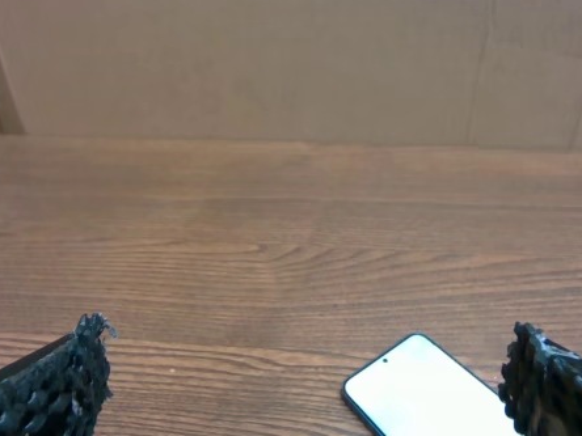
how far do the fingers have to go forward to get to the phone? 112 mm
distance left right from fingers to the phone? 63 mm to the right
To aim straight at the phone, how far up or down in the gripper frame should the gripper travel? 150 mm down
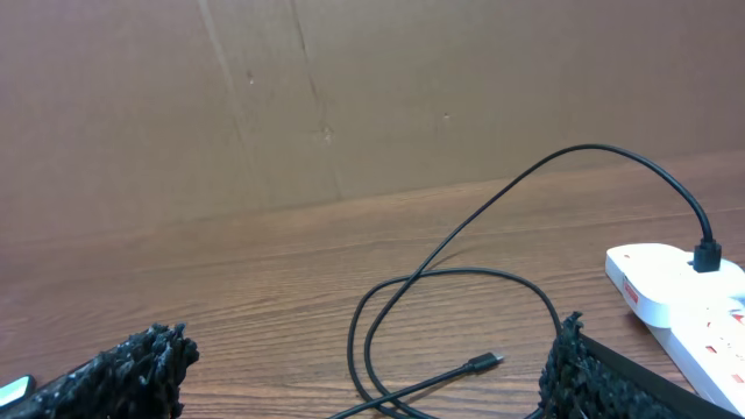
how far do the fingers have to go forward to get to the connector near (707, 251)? 151 mm
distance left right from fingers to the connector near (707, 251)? 231 mm to the right
